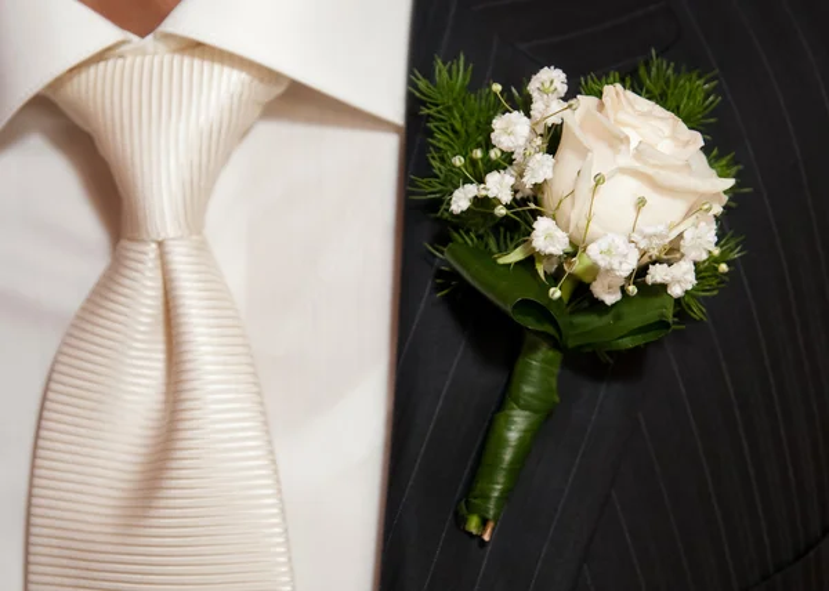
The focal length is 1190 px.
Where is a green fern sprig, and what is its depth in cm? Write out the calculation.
Location: (462, 140)
Endpoints: (442, 61), (488, 250)
Span in pixels = √((488 - 442)² + (250 - 61)²) = 195 px
Real span ≈ 4.7 cm
Distance = focal length · real span / span in pixels = 1190 · 4.7 / 195 = 28.7 cm
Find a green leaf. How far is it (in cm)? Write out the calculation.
Location: (556, 312)
Endpoints: (448, 260), (663, 334)
Span in pixels = √((663 - 448)² + (334 - 260)²) = 227 px
Real span ≈ 5.1 cm
Distance = focal length · real span / span in pixels = 1190 · 5.1 / 227 = 26.7 cm
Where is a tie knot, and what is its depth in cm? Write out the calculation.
Location: (167, 129)
Endpoints: (123, 236), (220, 51)
Span in pixels = √((220 - 123)² + (236 - 51)²) = 209 px
Real span ≈ 5.1 cm
Distance = focal length · real span / span in pixels = 1190 · 5.1 / 209 = 29.0 cm
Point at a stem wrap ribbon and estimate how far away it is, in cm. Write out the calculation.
Location: (513, 431)
Endpoints: (473, 532), (547, 343)
Span in pixels = √((547 - 473)² + (532 - 343)²) = 203 px
Real span ≈ 4.8 cm
Distance = focal length · real span / span in pixels = 1190 · 4.8 / 203 = 28.1 cm
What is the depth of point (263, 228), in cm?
31.8
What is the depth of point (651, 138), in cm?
25.8
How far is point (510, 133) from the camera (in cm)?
26.8
